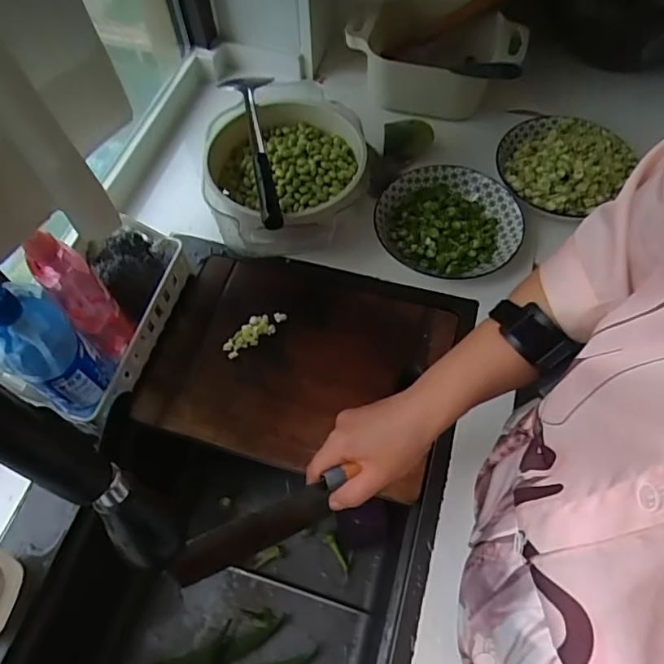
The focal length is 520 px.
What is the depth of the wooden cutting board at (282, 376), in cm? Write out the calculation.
Edge pixels: (185, 288), (446, 352)
True span ~ 34.6 cm
Span in the image = sqrt((446 - 185)**2 + (352 - 288)**2) = 269 px
Distance from the camera = focal length * true span / span in the image = 520 * 34.6 / 269 = 66.9 cm
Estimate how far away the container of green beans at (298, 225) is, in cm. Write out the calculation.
Edge pixels: (284, 82), (284, 256)
True span ~ 24.6 cm
Span in the image = 256 - 82 = 174 px
Distance from the camera = focal length * true span / span in the image = 520 * 24.6 / 174 = 73.5 cm
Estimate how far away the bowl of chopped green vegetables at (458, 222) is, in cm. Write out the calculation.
Edge pixels: (373, 222), (525, 222)
True span ~ 21.8 cm
Span in the image = 525 - 373 = 152 px
Distance from the camera = focal length * true span / span in the image = 520 * 21.8 / 152 = 74.6 cm
